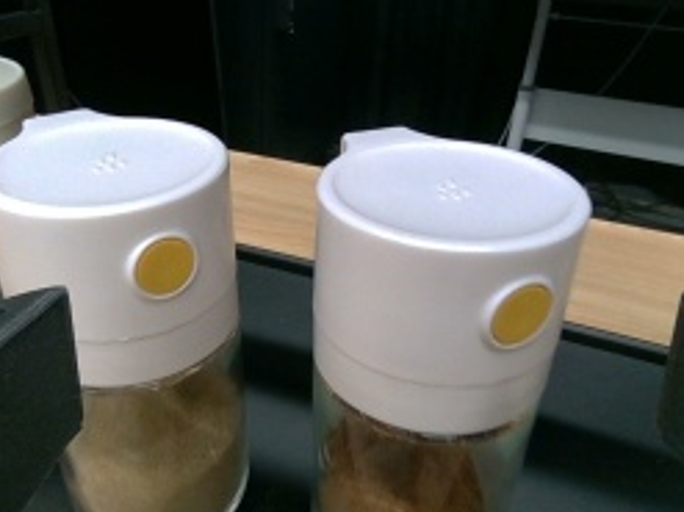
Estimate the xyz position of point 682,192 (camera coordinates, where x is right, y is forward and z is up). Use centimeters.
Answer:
(102.3, 186.1, 19.1)

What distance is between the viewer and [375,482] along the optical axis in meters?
0.152

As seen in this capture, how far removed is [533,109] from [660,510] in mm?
1622

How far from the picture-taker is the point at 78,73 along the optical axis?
142.7 centimetres

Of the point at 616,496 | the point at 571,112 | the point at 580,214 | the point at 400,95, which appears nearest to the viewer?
the point at 580,214

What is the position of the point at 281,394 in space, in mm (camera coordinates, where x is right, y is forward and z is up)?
(-26, 256, -59)

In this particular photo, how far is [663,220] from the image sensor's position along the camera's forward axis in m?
1.812

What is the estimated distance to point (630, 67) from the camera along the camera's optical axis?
1.693 meters

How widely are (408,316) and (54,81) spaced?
30.3cm

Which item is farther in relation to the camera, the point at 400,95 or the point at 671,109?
the point at 400,95

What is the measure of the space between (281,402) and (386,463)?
0.112 meters

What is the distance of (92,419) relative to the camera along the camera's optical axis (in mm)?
153

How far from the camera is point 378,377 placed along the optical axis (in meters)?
0.132

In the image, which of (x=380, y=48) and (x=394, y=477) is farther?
(x=380, y=48)

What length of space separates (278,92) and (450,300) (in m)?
1.481

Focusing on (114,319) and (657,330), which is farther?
(657,330)

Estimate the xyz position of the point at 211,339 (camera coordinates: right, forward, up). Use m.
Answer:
(-0.034, 0.153, -0.021)

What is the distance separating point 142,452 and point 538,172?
126mm

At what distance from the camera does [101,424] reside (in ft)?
0.504

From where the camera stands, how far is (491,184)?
139mm

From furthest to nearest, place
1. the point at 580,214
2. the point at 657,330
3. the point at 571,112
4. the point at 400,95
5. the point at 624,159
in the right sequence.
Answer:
the point at 400,95 → the point at 624,159 → the point at 571,112 → the point at 657,330 → the point at 580,214

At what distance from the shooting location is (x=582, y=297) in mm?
356

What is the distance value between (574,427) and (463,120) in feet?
6.050
